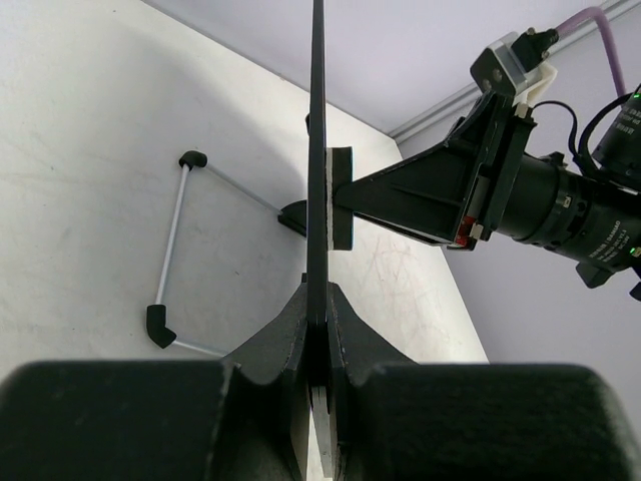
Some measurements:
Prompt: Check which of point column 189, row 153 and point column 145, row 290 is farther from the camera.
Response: point column 189, row 153

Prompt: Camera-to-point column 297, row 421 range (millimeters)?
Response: approximately 73mm

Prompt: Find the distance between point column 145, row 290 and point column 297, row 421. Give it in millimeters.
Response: approximately 187mm

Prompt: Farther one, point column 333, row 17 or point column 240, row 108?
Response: point column 333, row 17

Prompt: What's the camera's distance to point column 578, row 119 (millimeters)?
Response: approximately 717mm

